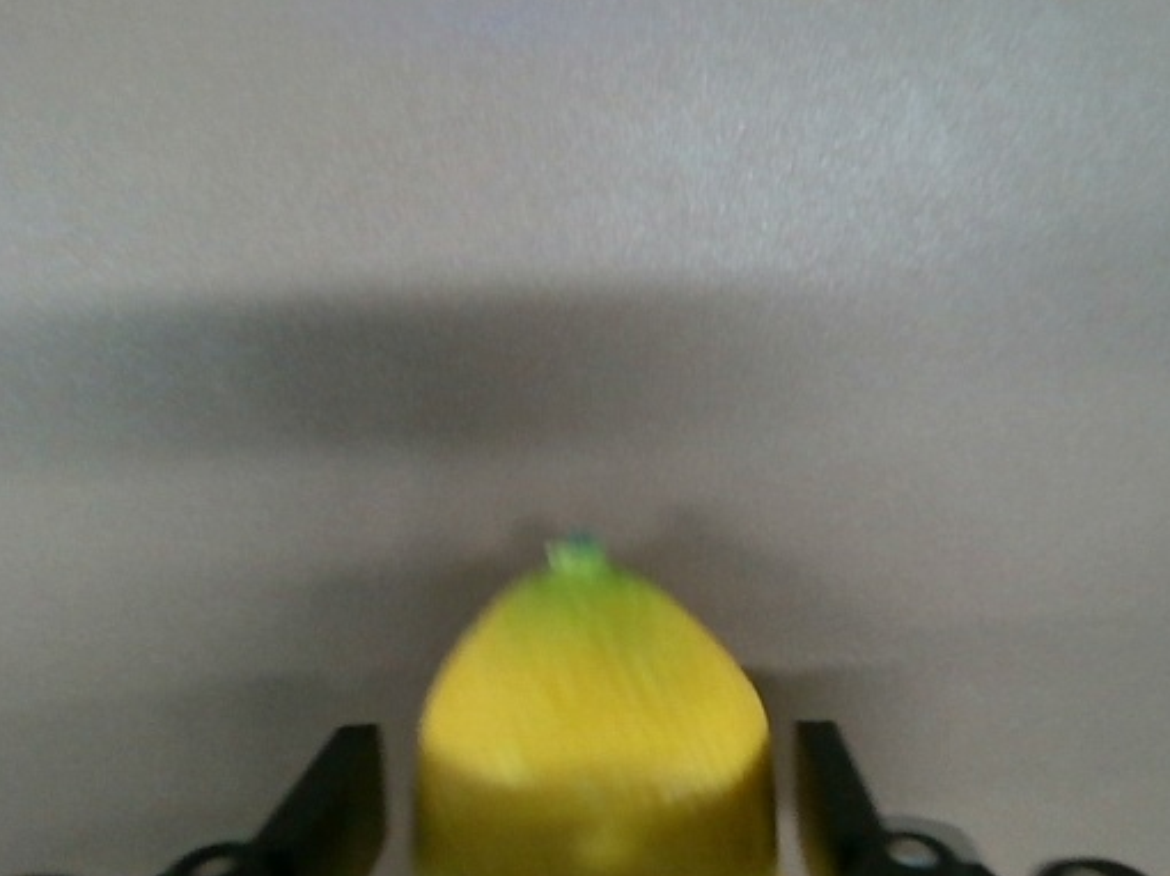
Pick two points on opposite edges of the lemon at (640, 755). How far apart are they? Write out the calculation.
Real size ~ 5.5 cm
Opposite edges: (418, 755), (769, 755)
Size in pixels = 769 - 418 = 351 px
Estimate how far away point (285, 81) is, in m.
0.149
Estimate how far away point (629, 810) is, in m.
0.124
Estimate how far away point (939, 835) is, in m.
0.176
